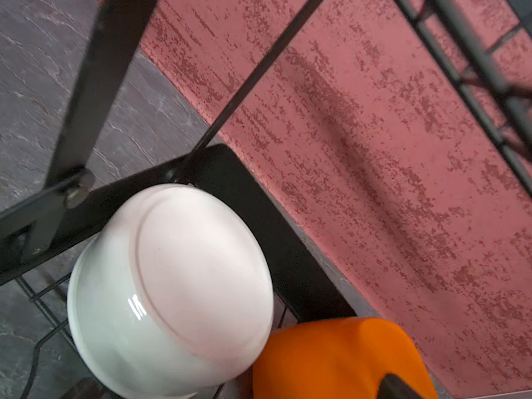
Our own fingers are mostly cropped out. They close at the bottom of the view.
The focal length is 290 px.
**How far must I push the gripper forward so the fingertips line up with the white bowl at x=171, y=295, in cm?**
roughly 4.1 centimetres

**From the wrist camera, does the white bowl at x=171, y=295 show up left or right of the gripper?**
left

